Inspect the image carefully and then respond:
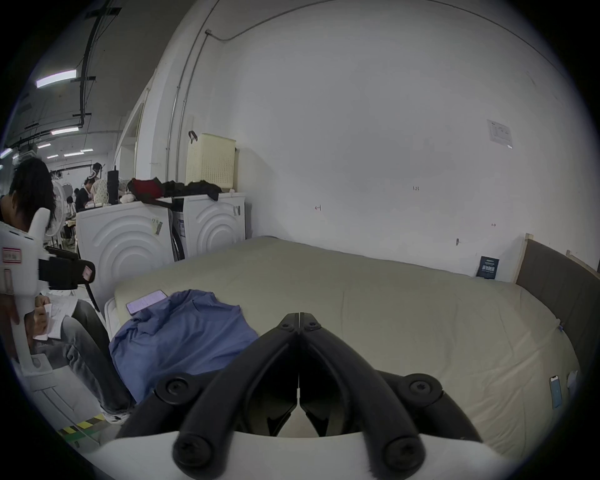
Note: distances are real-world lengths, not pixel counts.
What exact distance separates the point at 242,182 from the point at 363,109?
1108mm

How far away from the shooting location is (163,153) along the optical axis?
1459mm

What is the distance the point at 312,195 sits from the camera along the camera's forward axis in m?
1.21

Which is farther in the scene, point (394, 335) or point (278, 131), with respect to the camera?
point (278, 131)

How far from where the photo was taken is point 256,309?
0.51 metres

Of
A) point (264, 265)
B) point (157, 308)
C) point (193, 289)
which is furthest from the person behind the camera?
point (264, 265)

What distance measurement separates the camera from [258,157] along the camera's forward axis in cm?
130.7

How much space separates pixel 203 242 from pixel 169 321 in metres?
0.85

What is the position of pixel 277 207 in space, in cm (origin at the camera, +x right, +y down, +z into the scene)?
(-17.8, -25.2, 134.6)

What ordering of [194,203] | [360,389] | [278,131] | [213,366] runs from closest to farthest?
1. [360,389]
2. [213,366]
3. [194,203]
4. [278,131]

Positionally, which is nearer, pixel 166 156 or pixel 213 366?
pixel 213 366

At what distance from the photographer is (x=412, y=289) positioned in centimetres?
64.1

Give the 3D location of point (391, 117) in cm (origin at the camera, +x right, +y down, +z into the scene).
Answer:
(58.9, -79.9, 87.1)

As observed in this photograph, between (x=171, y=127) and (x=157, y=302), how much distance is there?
2.04 m

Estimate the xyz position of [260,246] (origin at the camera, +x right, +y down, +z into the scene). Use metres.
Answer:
(-0.253, 0.038, 1.113)

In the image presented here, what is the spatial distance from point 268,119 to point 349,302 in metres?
1.41

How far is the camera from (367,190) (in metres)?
1.05

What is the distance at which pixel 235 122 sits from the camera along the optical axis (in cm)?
131.9

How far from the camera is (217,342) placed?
363 millimetres

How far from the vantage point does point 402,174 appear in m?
0.94

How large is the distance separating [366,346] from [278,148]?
1.33 m

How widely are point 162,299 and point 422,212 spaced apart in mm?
1378

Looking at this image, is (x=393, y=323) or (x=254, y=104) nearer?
(x=393, y=323)
